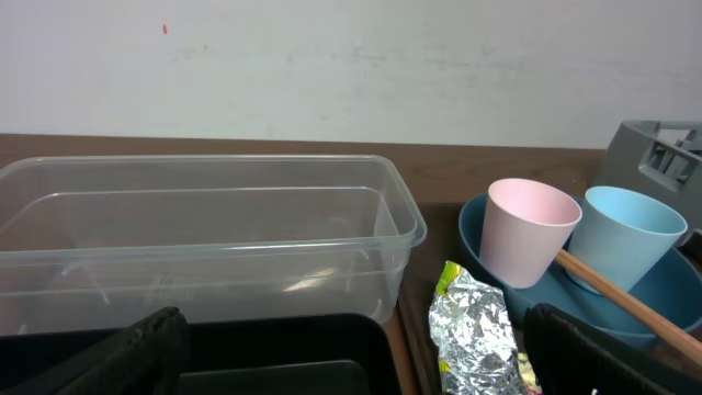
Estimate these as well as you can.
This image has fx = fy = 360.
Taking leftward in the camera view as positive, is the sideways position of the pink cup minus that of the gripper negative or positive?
Negative.
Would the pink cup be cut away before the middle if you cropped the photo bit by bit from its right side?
Yes.
